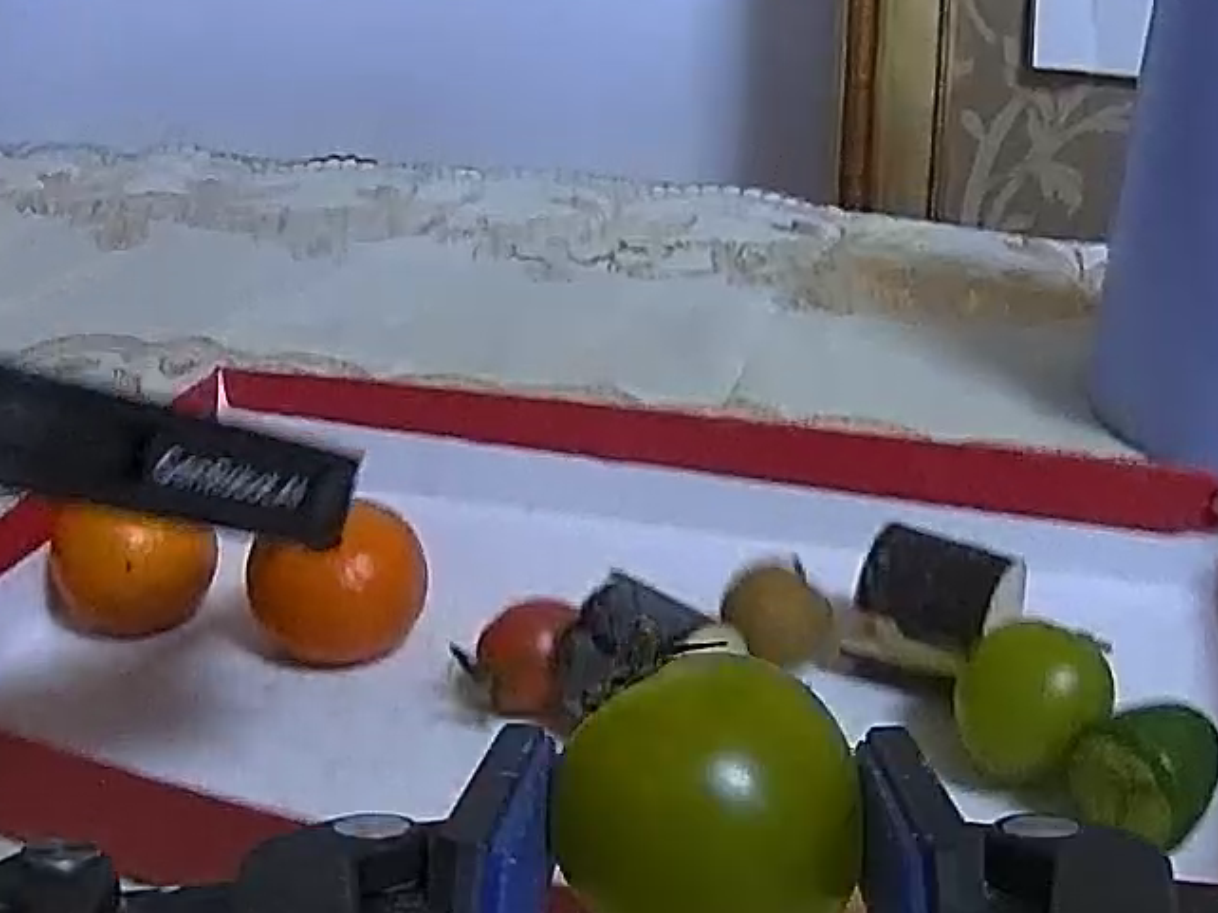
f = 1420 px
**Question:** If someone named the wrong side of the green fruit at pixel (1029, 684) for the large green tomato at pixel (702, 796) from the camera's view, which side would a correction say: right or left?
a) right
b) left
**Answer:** b) left

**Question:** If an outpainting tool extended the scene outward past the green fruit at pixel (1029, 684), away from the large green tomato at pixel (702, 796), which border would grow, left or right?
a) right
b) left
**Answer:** a) right

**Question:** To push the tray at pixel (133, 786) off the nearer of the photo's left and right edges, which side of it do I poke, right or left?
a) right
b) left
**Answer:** a) right

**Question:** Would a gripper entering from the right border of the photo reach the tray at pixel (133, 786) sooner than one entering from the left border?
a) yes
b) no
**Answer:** b) no

